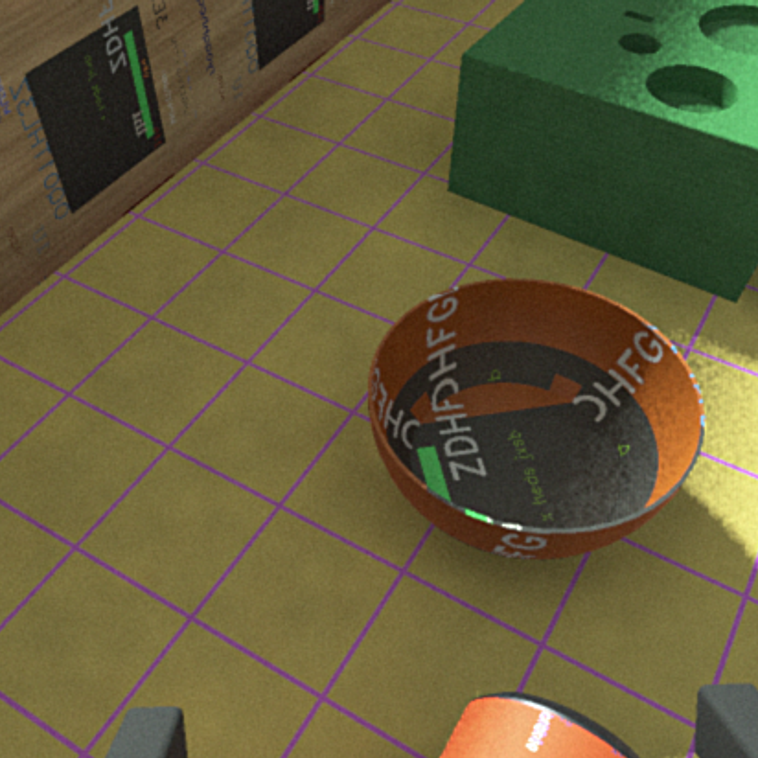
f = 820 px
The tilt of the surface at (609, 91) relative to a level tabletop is 2°.
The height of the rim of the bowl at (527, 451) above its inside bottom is 3.9 centimeters.
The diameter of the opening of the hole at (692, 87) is 3.7 centimeters.
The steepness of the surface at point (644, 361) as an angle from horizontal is 78°.
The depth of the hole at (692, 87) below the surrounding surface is 1.2 centimeters.
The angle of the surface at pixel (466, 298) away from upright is 5°.
